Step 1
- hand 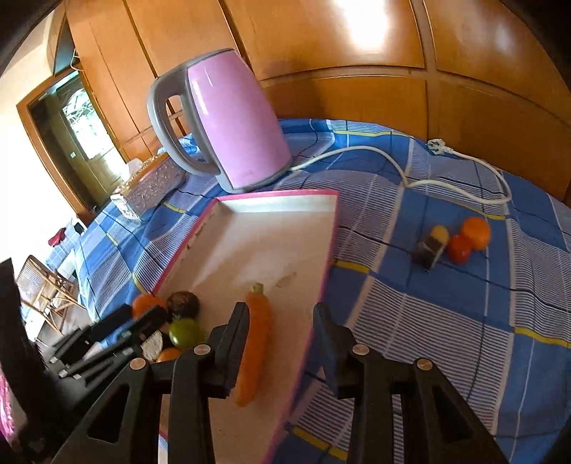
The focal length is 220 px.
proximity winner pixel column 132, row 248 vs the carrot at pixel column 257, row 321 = carrot at pixel column 257, row 321
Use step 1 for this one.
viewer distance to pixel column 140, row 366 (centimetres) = 6.1
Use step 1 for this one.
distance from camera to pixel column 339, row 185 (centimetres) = 28.3
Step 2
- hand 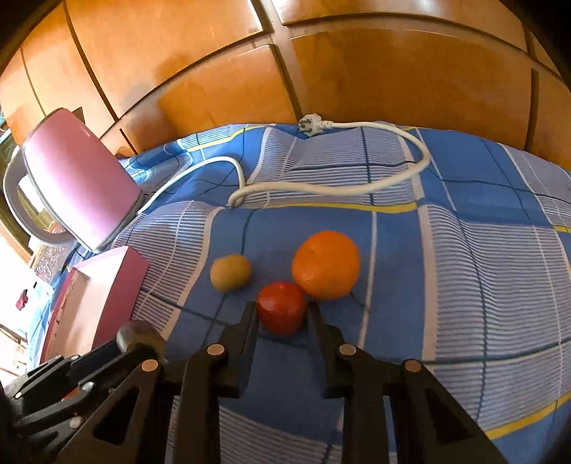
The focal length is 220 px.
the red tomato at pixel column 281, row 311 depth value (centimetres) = 11.2
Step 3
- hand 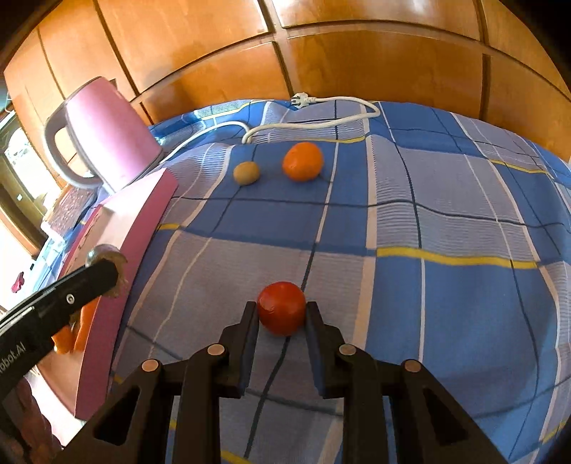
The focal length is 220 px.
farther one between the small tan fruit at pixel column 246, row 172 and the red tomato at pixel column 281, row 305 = small tan fruit
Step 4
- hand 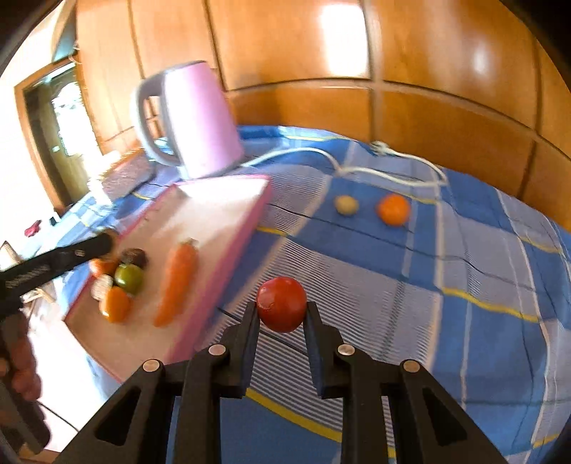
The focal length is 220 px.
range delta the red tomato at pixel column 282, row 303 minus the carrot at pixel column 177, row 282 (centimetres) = -8.0
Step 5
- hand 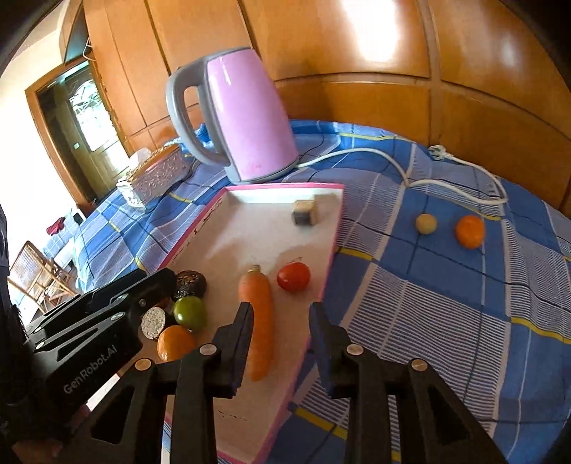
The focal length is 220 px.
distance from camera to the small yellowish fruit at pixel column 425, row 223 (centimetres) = 21.3
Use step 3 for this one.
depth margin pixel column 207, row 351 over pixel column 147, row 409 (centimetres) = 3.3
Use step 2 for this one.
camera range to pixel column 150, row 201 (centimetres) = 28.1
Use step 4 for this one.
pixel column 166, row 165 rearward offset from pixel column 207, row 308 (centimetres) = 17.4
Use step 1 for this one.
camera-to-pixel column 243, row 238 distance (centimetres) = 28.2
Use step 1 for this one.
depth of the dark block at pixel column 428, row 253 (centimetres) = 17.4
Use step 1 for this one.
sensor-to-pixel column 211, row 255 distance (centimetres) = 27.9
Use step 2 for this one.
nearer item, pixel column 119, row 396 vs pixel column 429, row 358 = pixel column 119, row 396
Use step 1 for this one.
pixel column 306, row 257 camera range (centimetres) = 23.3
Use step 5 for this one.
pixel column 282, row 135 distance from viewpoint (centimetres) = 33.2
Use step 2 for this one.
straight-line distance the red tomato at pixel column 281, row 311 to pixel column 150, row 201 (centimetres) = 27.7
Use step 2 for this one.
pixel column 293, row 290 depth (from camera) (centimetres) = 11.8
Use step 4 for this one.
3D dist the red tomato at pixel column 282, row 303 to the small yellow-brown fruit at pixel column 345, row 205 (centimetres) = 19.0
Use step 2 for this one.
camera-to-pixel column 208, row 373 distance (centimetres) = 6.4
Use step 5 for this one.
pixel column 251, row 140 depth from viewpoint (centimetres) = 31.4
